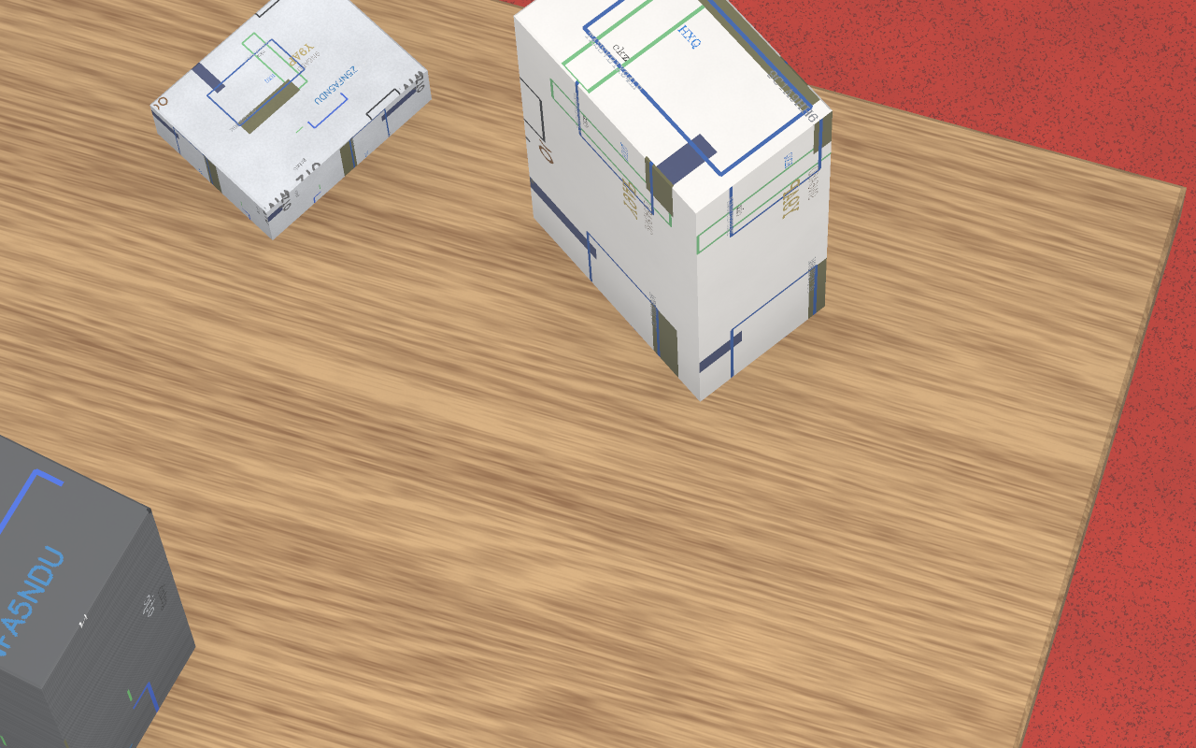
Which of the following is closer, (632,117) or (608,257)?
(632,117)

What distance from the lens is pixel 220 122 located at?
5.658 feet

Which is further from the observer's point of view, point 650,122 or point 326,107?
point 326,107

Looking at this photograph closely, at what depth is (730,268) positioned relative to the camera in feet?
5.29

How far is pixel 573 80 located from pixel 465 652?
0.23m

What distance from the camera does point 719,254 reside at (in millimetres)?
1595

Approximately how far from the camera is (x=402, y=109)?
1740 mm

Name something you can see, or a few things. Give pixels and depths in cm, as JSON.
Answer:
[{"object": "box", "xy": [291, 106], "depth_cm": 172.6}]

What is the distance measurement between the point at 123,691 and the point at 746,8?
95.5 cm

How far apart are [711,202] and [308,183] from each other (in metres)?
0.23

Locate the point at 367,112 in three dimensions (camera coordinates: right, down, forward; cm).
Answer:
(-8.9, -10.0, 172.4)

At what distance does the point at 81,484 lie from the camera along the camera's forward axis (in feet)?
5.06

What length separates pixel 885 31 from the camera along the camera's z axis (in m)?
2.46

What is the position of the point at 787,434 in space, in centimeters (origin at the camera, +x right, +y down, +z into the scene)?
(7.1, 2.3, 169.4)

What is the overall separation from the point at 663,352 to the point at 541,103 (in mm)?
126

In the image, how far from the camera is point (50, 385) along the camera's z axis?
1.71 metres

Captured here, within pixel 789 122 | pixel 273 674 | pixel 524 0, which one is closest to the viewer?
pixel 789 122

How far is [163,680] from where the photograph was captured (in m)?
1.65
